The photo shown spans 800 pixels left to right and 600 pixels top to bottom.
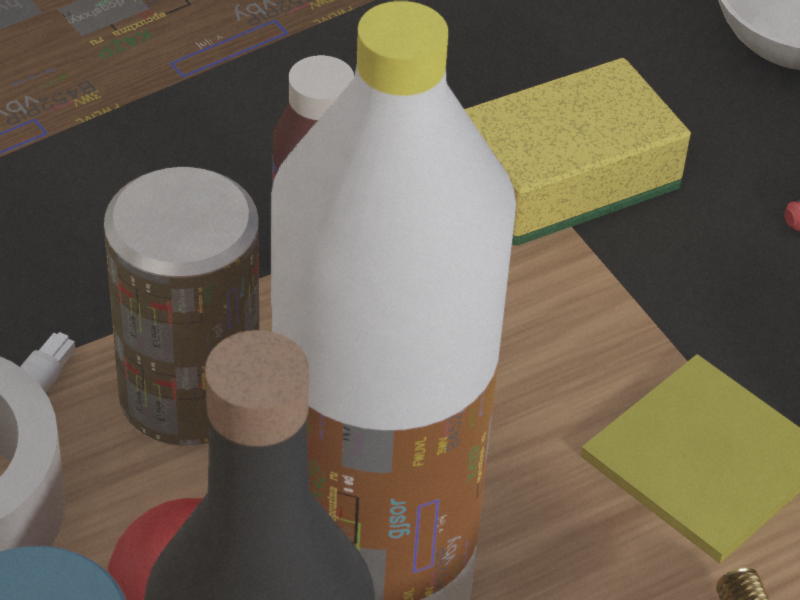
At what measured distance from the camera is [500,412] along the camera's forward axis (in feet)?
3.275

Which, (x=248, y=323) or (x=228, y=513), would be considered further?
(x=248, y=323)

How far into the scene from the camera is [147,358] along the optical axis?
931 millimetres

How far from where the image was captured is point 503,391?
1.007 m

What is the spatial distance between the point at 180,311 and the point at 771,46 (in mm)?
403

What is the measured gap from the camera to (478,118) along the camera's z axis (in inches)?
42.42

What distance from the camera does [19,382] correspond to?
936mm

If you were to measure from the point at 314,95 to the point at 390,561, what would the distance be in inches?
9.02

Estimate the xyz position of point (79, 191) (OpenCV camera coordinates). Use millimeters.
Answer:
(-165, -56, 1087)

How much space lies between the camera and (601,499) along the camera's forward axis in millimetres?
966

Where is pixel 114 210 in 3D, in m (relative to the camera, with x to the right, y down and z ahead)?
(-0.122, -0.038, 0.907)

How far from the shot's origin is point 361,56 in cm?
70.4

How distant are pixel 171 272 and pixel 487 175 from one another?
0.196 m

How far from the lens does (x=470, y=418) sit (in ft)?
2.644

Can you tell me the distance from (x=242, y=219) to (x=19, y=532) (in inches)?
6.44

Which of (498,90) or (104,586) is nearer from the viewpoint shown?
(104,586)

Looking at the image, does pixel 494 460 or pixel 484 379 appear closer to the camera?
pixel 484 379
